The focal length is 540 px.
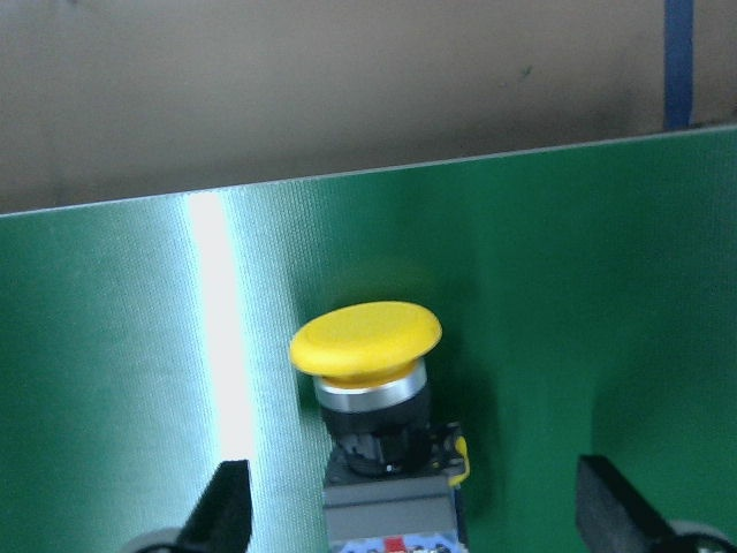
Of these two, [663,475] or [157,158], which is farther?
[157,158]

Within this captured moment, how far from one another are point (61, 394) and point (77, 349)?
17mm

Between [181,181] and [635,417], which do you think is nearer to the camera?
[635,417]

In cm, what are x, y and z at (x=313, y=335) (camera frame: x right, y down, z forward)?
(-1.5, 1.6, 14.3)

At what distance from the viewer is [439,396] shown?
6.33 inches

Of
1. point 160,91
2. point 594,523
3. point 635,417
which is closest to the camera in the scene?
point 594,523

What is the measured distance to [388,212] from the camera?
0.497 ft

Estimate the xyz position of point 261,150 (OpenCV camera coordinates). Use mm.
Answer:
(-45, -52, 222)

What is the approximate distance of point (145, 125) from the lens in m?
0.225

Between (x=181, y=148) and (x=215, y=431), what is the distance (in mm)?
121

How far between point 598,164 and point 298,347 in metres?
0.094

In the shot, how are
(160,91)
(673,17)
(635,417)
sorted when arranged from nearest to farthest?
(635,417) < (673,17) < (160,91)

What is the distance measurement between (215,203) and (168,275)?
0.027m

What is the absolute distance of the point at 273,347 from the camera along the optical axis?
0.536 ft

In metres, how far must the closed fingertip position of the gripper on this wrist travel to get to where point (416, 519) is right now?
0.027

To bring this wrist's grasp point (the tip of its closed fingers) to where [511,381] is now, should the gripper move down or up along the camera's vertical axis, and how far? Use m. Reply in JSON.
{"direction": "up", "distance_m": 0.027}

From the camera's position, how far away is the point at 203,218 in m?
0.157

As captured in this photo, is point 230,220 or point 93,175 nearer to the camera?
point 230,220

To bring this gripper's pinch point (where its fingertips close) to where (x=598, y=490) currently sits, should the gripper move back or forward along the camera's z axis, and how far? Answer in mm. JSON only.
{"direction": "back", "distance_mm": 29}

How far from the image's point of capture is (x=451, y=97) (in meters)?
0.210

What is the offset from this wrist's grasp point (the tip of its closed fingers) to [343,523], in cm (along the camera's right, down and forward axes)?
(-1.9, 0.5, -2.4)

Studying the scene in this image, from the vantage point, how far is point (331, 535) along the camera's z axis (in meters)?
0.137

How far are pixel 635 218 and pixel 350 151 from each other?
114 millimetres

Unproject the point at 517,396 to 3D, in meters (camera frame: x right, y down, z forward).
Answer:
(0.043, 0.036, 0.158)

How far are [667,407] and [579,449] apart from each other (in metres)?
0.028

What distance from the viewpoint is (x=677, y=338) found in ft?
0.493

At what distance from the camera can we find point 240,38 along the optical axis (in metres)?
0.215
